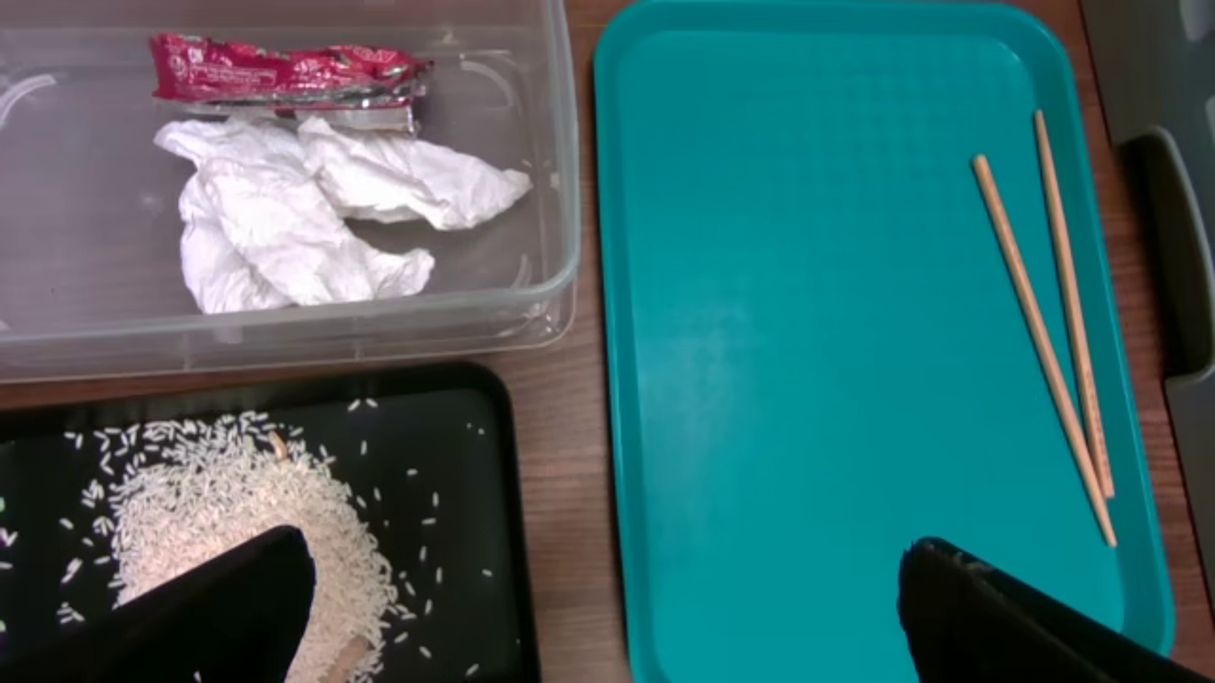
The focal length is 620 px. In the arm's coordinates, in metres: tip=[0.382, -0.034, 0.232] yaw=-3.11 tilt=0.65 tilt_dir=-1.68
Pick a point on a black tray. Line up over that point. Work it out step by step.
Black tray: at (437, 429)
Where the gripper would land: (556, 487)
Error right in the picture: about -0.062 m
Error up in the picture: about 0.029 m
Picture right, in the arm's axes = (cos(yaw), sin(yaw)) = (cos(-3.11), sin(-3.11)) = (-1.000, -0.032)
Picture up, in the arm's axes = (-sin(yaw), cos(yaw)) = (0.032, -1.000)
Move = error right * picture right + error up * picture up = -0.062 * (-1.000, -0.032) + 0.029 * (0.032, -1.000) = (0.063, -0.027) m
Goal = tip + move = (0.382, -0.034) + (0.063, -0.027) = (0.445, -0.061) m
Length of the move = sqrt(0.063^2 + (-0.027)^2) = 0.069 m
Lined up to begin with (within 0.02 m)? 0.069 >= 0.02, so no
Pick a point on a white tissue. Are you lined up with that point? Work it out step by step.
White tissue: at (393, 179)
Where the gripper would land: (556, 487)
Error right in the picture: about -0.084 m
Error up in the picture: about 0.147 m
Picture right, in the arm's axes = (cos(yaw), sin(yaw)) = (cos(-3.11), sin(-3.11)) = (-1.000, -0.032)
Picture up, in the arm's axes = (-sin(yaw), cos(yaw)) = (0.032, -1.000)
Move = error right * picture right + error up * picture up = -0.084 * (-1.000, -0.032) + 0.147 * (0.032, -1.000) = (0.089, -0.144) m
Goal = tip + move = (0.382, -0.034) + (0.089, -0.144) = (0.471, -0.178) m
Length of the move = sqrt(0.089^2 + (-0.144)^2) = 0.169 m
Lined up (within 0.02 m)? 0.169 >= 0.02, so no
